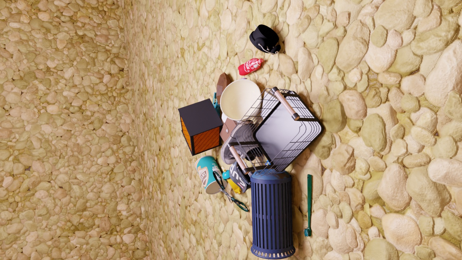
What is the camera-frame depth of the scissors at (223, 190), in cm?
133.9
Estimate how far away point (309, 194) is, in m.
0.96
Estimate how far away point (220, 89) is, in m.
1.33
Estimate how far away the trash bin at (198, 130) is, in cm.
139.6
